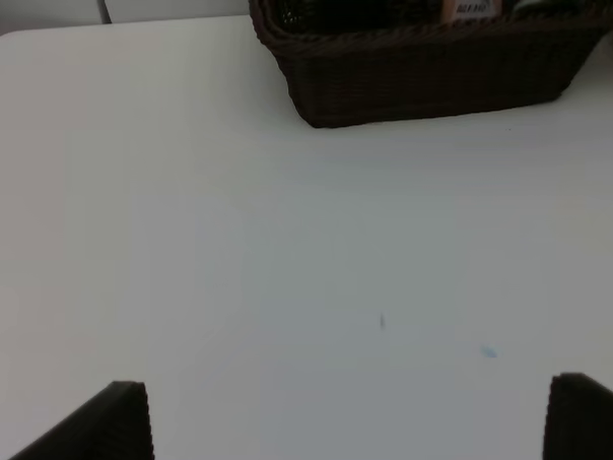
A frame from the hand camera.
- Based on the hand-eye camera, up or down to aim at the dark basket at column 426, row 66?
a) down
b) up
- b)
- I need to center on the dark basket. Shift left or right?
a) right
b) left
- a)
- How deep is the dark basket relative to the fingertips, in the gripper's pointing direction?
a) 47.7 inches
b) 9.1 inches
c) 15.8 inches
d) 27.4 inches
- c)
